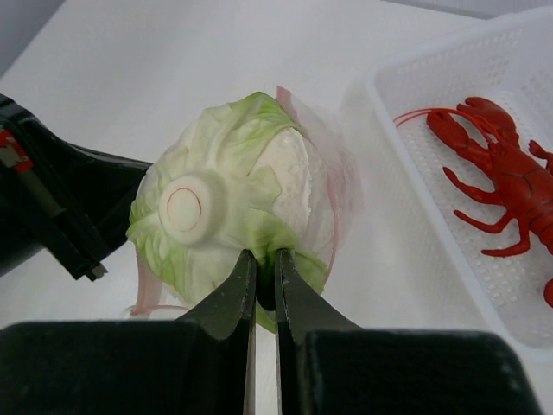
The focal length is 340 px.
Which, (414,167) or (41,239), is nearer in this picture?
(41,239)

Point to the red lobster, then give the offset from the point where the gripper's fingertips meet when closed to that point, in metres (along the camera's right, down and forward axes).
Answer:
[501, 176], offset (0.259, -0.058, 0.231)

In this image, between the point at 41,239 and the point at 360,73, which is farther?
the point at 360,73

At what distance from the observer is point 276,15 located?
23.23 inches

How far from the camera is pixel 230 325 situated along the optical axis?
2.82 inches

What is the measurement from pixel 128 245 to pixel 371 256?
0.320 metres

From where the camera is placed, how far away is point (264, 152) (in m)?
0.149

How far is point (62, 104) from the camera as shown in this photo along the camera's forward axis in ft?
1.865

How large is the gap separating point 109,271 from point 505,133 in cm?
53.3

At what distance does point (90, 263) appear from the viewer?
0.196 m

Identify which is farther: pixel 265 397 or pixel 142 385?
pixel 265 397

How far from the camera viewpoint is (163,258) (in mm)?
166

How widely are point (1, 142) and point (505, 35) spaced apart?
0.505 meters

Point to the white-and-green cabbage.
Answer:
(238, 204)

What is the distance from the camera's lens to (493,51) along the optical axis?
0.417 meters

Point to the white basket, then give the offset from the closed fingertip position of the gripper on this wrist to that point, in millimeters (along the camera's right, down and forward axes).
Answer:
[406, 251], offset (163, 30, 265)

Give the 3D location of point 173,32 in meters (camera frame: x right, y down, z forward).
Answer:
(-0.185, -0.320, 0.603)

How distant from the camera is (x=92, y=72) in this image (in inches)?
23.16

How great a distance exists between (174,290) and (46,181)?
8.5 cm

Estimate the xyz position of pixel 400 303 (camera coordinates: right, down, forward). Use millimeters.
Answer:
(144, 109, 392)
